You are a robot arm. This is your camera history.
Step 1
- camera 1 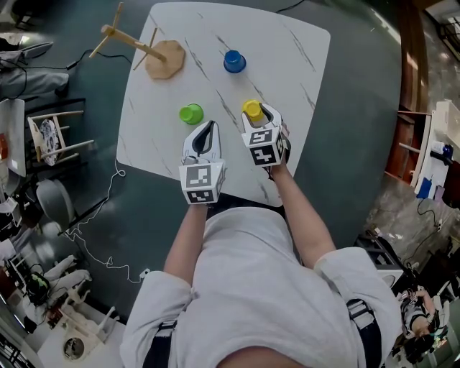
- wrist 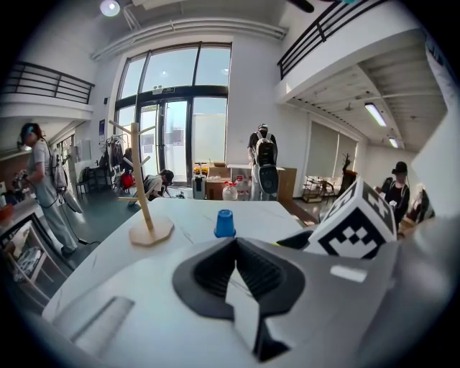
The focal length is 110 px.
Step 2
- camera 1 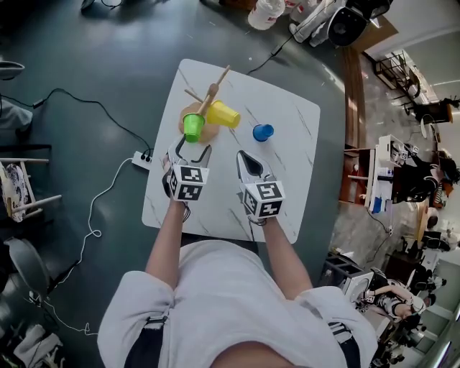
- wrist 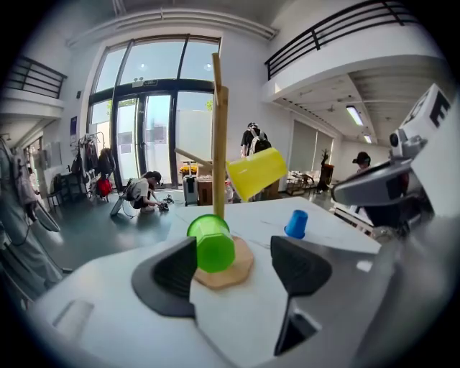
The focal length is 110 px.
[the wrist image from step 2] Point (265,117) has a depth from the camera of 8.2 ft.
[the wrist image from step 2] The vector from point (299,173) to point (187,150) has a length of 12.1 ft.
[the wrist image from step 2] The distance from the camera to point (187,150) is 7.9 ft.
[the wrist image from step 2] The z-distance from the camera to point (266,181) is 0.5 ft.
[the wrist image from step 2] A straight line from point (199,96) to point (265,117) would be 5.6 ft long.
